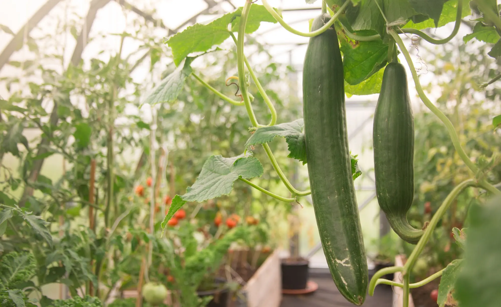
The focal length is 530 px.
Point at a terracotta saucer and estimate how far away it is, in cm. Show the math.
Location: (306, 291)
Edge pixels: (282, 293), (317, 286)
Span in pixels = √((317 − 282)² + (293 − 286)²) = 36 px
Physical span ≈ 27.8 cm
Depth = focal length × physical span ÷ span in pixels = 530 × 27.8 ÷ 36 = 409.3 cm
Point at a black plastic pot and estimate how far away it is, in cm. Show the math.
Location: (294, 273)
Edge pixels: (293, 289), (296, 258)
Span in pixels = √((296 − 293)² + (289 − 258)²) = 31 px
Physical span ≈ 23.4 cm
Depth = focal length × physical span ÷ span in pixels = 530 × 23.4 ÷ 31 = 400.1 cm
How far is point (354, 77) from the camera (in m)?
1.062
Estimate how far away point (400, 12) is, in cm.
90.3
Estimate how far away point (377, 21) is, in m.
0.955
